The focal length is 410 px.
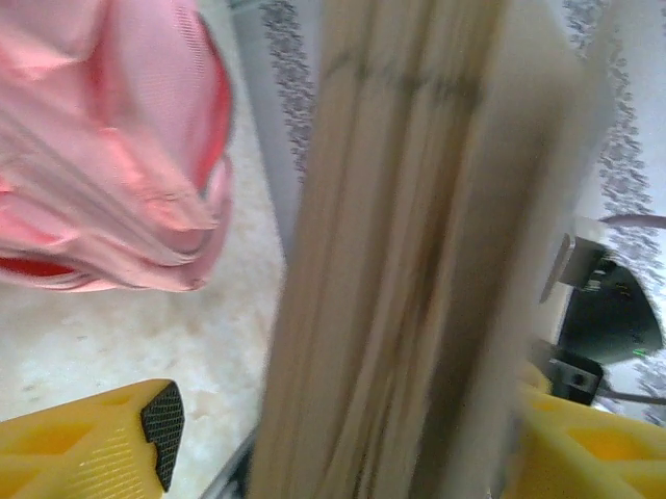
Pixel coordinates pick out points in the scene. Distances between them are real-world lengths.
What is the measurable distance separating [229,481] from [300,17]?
2.644ft

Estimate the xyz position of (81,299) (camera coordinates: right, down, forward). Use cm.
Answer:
(-18.0, 3.5, 29.9)

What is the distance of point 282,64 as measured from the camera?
82.1 centimetres

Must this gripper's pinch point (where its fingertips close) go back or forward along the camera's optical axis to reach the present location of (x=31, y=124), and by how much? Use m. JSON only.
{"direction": "forward", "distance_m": 0.067}

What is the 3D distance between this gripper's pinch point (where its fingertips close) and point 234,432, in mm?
424

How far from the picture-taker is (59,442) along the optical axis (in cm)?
7.3

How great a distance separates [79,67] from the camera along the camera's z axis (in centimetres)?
18.2

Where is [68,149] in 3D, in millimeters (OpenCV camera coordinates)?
(-113, -45, 177)

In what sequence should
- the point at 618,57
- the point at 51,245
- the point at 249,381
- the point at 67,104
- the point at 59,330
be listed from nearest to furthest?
1. the point at 67,104
2. the point at 51,245
3. the point at 59,330
4. the point at 249,381
5. the point at 618,57

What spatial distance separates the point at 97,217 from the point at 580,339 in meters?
0.29

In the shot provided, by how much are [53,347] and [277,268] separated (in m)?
0.46

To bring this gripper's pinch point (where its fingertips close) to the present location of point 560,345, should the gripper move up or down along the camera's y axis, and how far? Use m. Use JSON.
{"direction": "down", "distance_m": 0.024}

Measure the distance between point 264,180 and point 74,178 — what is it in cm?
57.2

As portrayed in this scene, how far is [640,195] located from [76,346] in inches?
33.64

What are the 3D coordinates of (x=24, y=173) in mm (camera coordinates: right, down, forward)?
(-124, -33, 166)

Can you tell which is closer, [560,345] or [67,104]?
[67,104]

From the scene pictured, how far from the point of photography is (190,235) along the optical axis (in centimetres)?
29.7

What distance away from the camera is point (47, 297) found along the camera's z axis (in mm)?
273

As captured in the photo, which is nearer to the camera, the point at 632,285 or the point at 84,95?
the point at 84,95

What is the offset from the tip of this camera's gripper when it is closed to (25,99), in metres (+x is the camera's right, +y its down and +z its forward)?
(-0.118, -0.094, 0.064)

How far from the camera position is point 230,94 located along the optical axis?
1.034 feet

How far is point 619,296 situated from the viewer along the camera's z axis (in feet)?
0.82

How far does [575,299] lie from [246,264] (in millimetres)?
429

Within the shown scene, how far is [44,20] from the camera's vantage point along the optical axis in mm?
146

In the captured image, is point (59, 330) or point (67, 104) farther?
point (59, 330)

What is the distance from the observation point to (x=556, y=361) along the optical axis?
0.632ft

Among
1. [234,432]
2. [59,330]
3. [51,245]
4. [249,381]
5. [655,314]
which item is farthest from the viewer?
[249,381]
